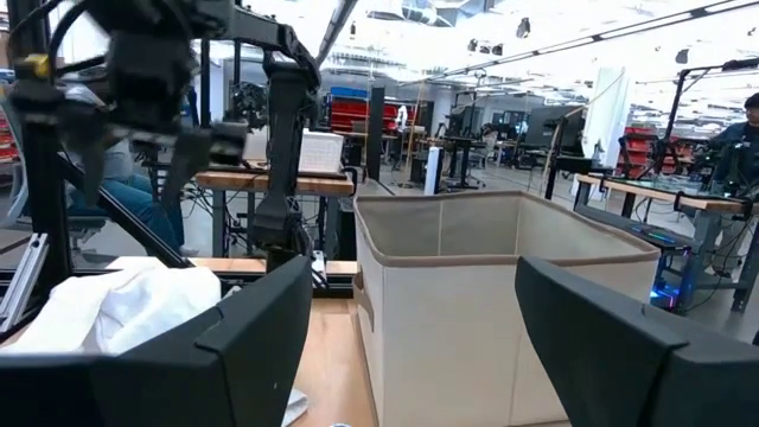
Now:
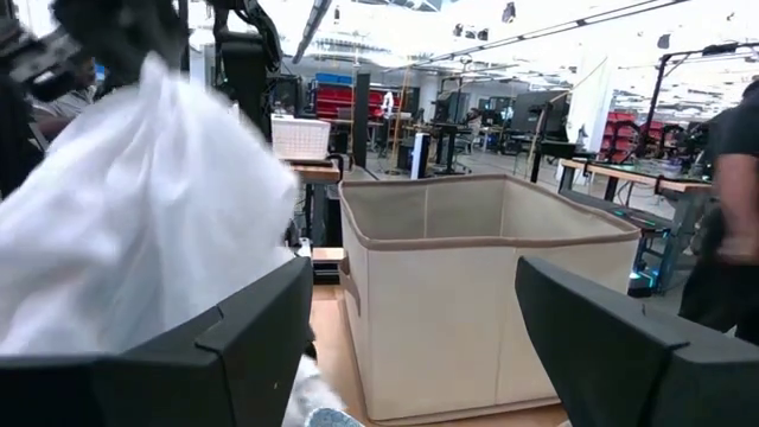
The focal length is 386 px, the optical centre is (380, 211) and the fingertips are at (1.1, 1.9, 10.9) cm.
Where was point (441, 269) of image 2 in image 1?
[456, 287]
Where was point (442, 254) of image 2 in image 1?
[458, 272]
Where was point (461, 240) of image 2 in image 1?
[477, 258]
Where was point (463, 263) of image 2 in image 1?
[478, 282]
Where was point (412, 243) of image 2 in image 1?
[426, 260]
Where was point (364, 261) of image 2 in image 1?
[379, 277]
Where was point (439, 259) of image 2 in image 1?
[454, 277]
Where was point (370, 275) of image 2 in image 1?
[385, 292]
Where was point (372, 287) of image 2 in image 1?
[387, 304]
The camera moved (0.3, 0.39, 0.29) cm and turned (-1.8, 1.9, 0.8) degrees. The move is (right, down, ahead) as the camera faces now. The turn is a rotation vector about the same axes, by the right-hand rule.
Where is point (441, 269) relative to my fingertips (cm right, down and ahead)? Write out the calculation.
Match in image 1: (456, 287)
Lens distortion: small
With the camera's turn undone = (456, 287) rotated by (1.8, -1.9, -0.8) degrees = (443, 273)
Parallax in y = 273 - 269 = 4 px, too small to triangulate
Estimated depth: about 36.8 cm
Right of the camera = (x - centre x) * depth / focal length = (441 - 380) * 36.8 / 386 = 5.8 cm
Down from the camera = (y - centre y) * depth / focal length = (269 - 211) * 36.8 / 386 = 5.5 cm
From the fingertips = (right, down, depth) - fingertips = (5.8, 5.5, 36.8) - (1.1, 1.9, 10.9) = (4.7, 3.6, 25.9) cm
Between the fingers? no
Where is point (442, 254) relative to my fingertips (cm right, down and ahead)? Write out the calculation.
Match in image 1: (458, 272)
Lens distortion: small
With the camera's turn undone = (458, 272) rotated by (1.8, -1.9, -0.8) degrees = (445, 258)
Parallax in y = 258 - 254 = 4 px, too small to triangulate
Estimated depth: about 36.3 cm
Right of the camera = (x - centre x) * depth / focal length = (442 - 380) * 36.3 / 386 = 5.8 cm
Down from the camera = (y - centre y) * depth / focal length = (254 - 211) * 36.3 / 386 = 4.0 cm
From the fingertips = (right, down, depth) - fingertips = (5.8, 4.0, 36.3) - (1.1, 1.9, 10.9) = (4.7, 2.1, 25.4) cm
Between the fingers? no
